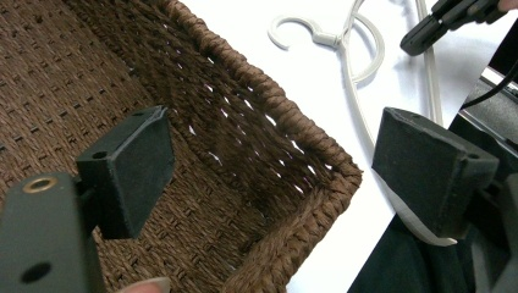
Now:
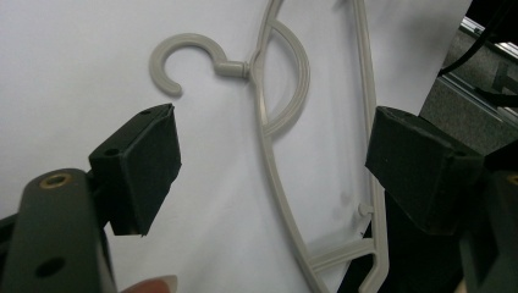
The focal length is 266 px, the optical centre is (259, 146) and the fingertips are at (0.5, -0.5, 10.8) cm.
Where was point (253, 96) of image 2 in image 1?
[342, 59]
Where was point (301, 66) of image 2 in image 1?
[378, 45]
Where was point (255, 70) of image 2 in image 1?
[344, 41]
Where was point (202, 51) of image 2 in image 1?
[303, 26]
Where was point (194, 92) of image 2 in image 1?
[298, 49]
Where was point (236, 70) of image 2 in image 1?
[330, 39]
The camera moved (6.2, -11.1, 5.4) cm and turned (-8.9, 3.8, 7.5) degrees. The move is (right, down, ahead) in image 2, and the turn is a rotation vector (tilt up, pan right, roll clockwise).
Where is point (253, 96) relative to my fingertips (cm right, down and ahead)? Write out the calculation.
Match in image 1: (342, 59)
Lens distortion: small
Without the rotation = (342, 59) rotated by (8.9, -3.8, -7.5) degrees = (313, 3)
Disparity in y = 3 − 96 = -93 px
Pixels from centre = 3 − 146 = -143 px
Depth = (focal length × move down − pixels from centre × move ahead) ÷ disparity = (266 × (-11.1) − (-143) × 5.4) ÷ (-93) = (-2952.6 − (-772.2)) ÷ (-93) = -2180.4 ÷ (-93) = 23.4 cm
Right of the camera = (x − centre x) × depth ÷ focal length = (253 − 259) × 23.4 ÷ 266 = -0.5 cm
Down from the camera = (y − centre y) × depth ÷ focal length = (96 − 146) × 23.4 ÷ 266 = -4.4 cm
Offset = (right, down, depth) − fingertips = (-0.5, -4.4, 23.4) − (0.5, -0.5, 10.8) = (-1.0, -3.9, 12.6) cm
Between the fingers? no
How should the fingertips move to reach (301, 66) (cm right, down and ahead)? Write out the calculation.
Match in image 1: (378, 45)
Lens distortion: small
Without the rotation = (378, 45) rotated by (8.9, -3.8, -7.5) degrees = (348, -17)
Disparity in y = -17 − 66 = -83 px
Pixels from centre = -17 − 146 = -163 px
Depth = (focal length × move down − pixels from centre × move ahead) ÷ disparity = (266 × (-11.1) − (-163) × 5.4) ÷ (-83) = (-2952.6 − (-880.2)) ÷ (-83) = -2072.4 ÷ (-83) = 25.0 cm
Right of the camera = (x − centre x) × depth ÷ focal length = (301 − 259) × 25.0 ÷ 266 = 3.9 cm
Down from the camera = (y − centre y) × depth ÷ focal length = (66 − 146) × 25.0 ÷ 266 = -7.5 cm
Offset = (right, down, depth) − fingertips = (3.9, -7.5, 25.0) − (0.5, -0.5, 10.8) = (3.4, -7.0, 14.2) cm
Between the fingers? no
